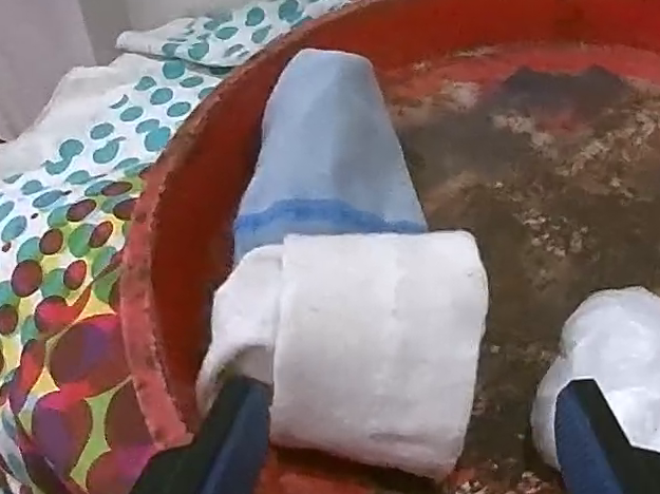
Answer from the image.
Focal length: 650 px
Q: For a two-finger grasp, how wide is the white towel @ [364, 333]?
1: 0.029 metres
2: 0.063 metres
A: 2
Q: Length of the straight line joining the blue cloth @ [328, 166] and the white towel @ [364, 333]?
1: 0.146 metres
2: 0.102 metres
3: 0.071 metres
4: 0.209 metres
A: 3
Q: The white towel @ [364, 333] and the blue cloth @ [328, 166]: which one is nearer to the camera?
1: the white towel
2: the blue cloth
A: 1
